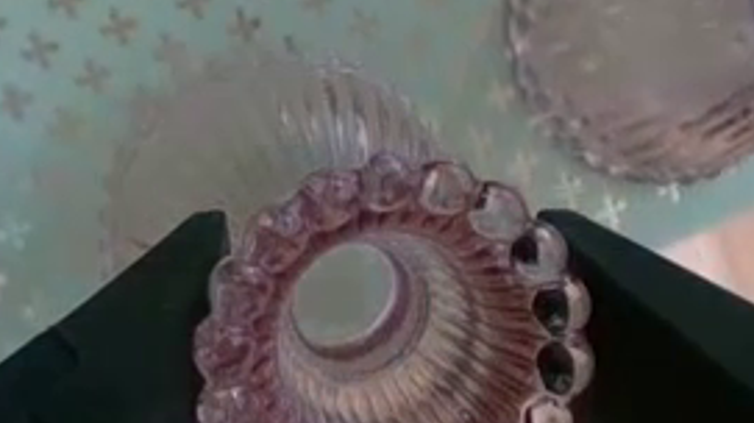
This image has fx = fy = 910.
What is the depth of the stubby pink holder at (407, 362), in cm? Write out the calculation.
Physical span ~ 3.5 cm
Edge pixels: (212, 300), (568, 413)
Span in pixels = sqrt((568 - 212)**2 + (413 - 300)**2) = 374 px
Depth = focal length * physical span / span in pixels = 910 * 3.5 / 374 = 8.5 cm
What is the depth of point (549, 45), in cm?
19.5
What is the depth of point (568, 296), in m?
0.086
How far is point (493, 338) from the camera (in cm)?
9.1
